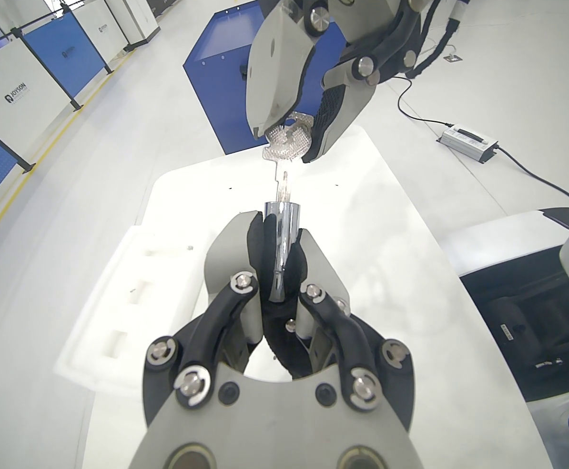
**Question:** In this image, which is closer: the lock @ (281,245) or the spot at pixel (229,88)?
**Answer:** Should be the lock @ (281,245).

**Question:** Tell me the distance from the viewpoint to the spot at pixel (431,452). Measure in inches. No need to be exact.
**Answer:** I'd estimate 9 inches.

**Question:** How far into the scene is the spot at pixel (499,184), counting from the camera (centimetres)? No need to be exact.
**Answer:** 113 centimetres from the camera.

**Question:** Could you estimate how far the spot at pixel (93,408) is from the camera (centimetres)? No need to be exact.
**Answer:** It's 33 centimetres away.

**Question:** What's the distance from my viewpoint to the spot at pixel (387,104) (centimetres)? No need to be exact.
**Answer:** 171 centimetres or so.

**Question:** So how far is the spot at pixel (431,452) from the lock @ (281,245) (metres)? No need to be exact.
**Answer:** roughly 0.32 metres

